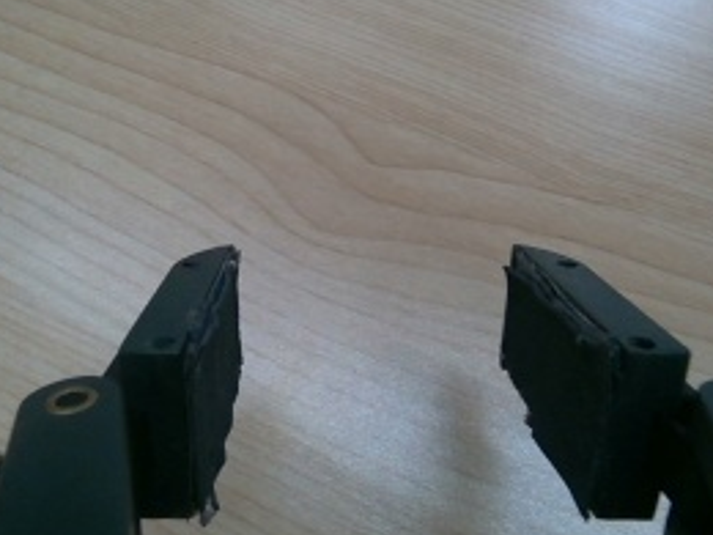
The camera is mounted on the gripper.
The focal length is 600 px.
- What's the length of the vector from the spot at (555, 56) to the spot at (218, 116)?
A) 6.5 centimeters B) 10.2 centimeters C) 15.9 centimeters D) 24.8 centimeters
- B)
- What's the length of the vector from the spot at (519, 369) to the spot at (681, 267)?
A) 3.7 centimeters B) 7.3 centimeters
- B)
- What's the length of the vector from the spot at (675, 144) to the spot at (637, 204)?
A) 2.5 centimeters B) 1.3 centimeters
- A)
